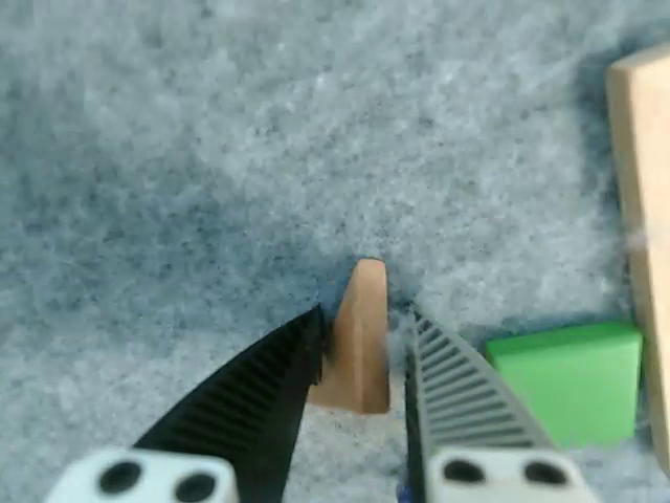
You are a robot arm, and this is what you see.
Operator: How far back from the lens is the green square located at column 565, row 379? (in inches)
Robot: The depth is 4.7 in.
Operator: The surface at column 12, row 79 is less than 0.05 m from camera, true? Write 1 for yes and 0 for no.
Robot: 0
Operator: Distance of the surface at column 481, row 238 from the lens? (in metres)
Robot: About 0.109 m from the camera.
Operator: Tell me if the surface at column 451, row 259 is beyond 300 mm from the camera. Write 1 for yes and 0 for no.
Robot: 0
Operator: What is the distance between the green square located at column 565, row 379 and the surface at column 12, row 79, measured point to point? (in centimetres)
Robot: ~14.0 cm
